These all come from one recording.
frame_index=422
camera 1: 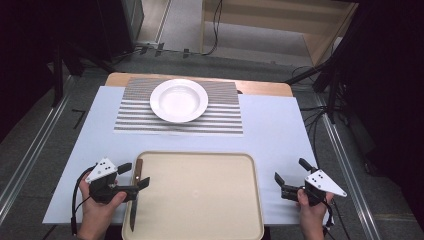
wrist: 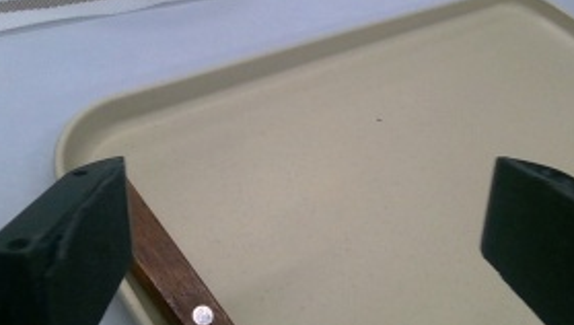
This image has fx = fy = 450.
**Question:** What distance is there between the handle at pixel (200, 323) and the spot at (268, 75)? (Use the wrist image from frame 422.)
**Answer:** They're about 131 mm apart.

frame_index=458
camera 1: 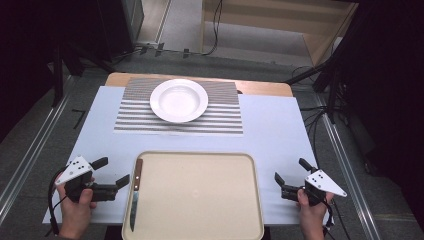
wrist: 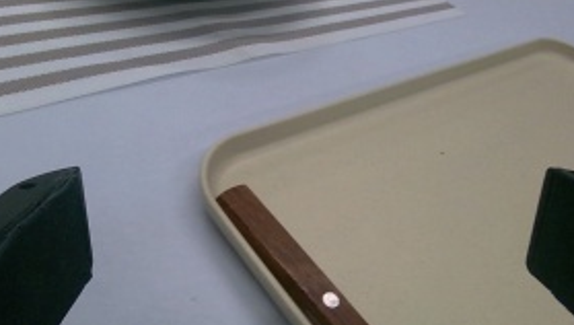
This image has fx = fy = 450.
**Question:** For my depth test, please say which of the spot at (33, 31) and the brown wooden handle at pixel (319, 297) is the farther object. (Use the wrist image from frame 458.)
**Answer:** I think the spot at (33, 31).

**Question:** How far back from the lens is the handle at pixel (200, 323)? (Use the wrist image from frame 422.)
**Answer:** Depth: 120 mm.

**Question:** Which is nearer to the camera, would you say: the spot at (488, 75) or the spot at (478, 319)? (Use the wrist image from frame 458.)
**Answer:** The spot at (478, 319), I think.

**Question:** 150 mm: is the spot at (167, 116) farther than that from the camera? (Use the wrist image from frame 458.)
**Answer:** Yep

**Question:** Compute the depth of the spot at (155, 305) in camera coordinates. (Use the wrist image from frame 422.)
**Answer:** 126 mm, roughly.

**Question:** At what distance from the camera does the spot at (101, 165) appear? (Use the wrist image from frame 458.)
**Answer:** Roughly 198 mm.

